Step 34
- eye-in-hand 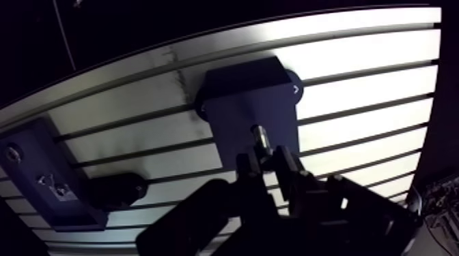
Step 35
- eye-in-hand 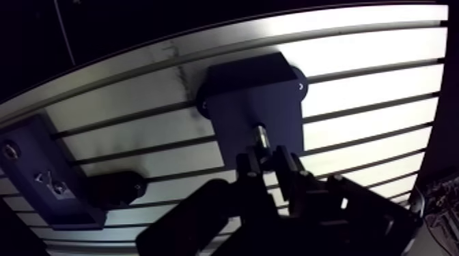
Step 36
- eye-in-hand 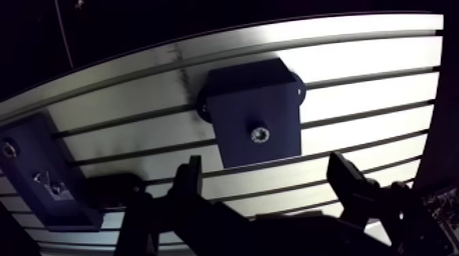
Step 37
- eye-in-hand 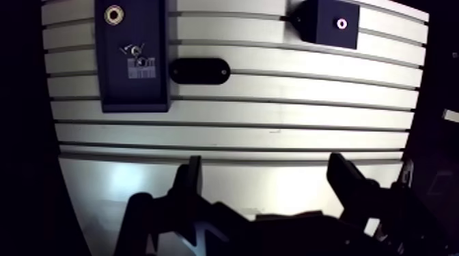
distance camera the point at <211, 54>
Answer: 438 millimetres
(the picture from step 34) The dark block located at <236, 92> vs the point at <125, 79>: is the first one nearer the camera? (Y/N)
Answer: Y
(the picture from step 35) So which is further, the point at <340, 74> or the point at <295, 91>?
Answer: the point at <340, 74>
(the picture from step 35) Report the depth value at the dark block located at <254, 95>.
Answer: 199 millimetres
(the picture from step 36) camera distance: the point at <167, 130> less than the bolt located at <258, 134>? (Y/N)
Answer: N
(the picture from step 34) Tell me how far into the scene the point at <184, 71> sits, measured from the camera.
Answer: 268 millimetres
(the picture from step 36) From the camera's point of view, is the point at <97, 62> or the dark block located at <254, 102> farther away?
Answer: the point at <97, 62>
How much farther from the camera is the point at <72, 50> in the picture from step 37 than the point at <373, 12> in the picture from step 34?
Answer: 205 millimetres
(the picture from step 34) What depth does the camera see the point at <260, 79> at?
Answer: 218 millimetres
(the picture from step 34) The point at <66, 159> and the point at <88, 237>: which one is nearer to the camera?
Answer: the point at <66, 159>
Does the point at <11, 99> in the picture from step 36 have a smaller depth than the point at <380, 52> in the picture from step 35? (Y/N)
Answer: N
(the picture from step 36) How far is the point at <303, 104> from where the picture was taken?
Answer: 287 millimetres
